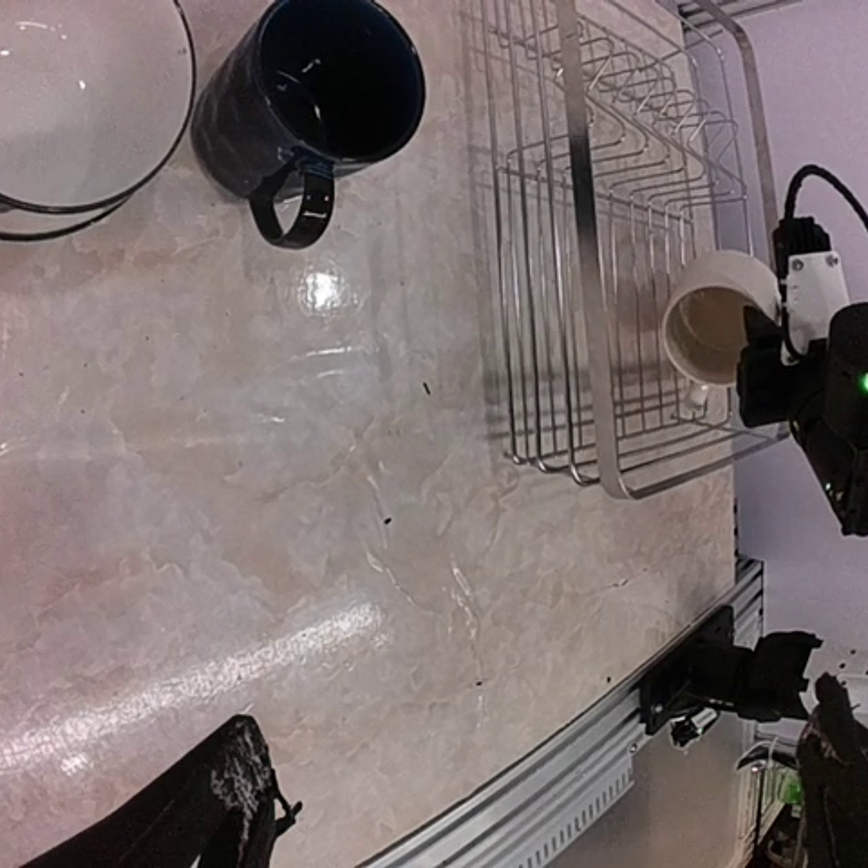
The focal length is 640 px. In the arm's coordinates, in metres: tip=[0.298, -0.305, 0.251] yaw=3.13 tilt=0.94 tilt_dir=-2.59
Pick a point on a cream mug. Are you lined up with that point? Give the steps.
Cream mug: at (713, 324)
Spot straight below the gripper: (133, 550)
Gap right in the picture ≈ 0.397 m
Gap up in the picture ≈ 0.131 m
Picture right, in the arm's axes = (cos(yaw), sin(yaw)) = (cos(3.13), sin(3.13)) = (-1.000, 0.012)
Picture up, in the arm's axes = (-sin(yaw), cos(yaw)) = (-0.012, -1.000)
Move = gap right × picture right + gap up × picture up = 0.397 × (-1.000, 0.012) + 0.131 × (-0.012, -1.000) = (-0.399, -0.126) m
Goal = tip + move = (0.298, -0.305) + (-0.399, -0.126) = (-0.101, -0.431) m
Length of the move = √((-0.399)² + (-0.126)²) = 0.418 m
Lined up (within 0.02 m)? 0.418 ≥ 0.02, so no
